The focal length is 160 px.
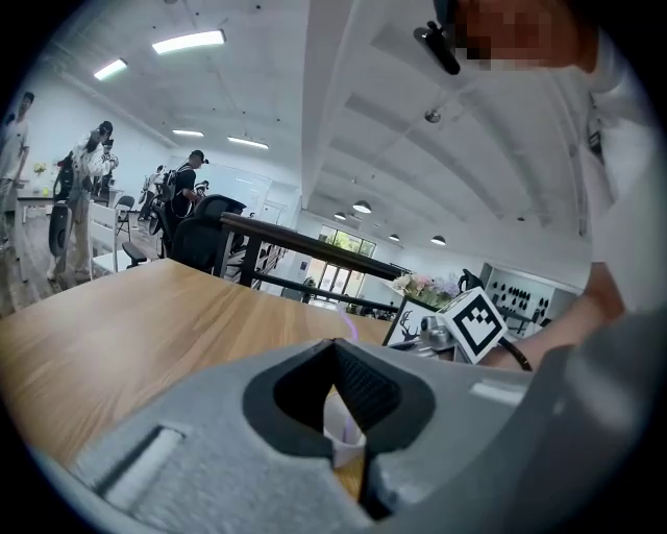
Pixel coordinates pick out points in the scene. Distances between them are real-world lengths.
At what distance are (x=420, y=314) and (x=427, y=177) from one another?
4879mm

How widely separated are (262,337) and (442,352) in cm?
38.3

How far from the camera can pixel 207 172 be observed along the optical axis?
3.98 m

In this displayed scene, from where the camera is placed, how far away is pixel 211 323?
0.32m

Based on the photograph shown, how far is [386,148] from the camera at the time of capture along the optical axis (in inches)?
129.95

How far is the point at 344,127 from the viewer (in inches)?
118.22

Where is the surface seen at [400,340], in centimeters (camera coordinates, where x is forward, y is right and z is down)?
(49.3, 23.3, 26.1)

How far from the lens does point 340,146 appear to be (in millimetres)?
3819

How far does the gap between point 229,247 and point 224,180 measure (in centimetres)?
544.1

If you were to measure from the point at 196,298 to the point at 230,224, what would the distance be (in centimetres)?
37.5

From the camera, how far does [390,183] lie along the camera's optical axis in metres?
4.88

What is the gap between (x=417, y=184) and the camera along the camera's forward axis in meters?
4.30

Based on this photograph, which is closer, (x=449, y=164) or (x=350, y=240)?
(x=449, y=164)

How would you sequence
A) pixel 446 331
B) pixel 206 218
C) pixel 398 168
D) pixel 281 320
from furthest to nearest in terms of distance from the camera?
pixel 398 168, pixel 206 218, pixel 281 320, pixel 446 331

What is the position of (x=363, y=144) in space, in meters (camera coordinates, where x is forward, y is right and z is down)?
(3.445, 0.764, -3.133)

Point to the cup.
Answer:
(343, 432)

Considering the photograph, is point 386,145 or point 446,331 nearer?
point 446,331

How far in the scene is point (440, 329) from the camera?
0.548 feet
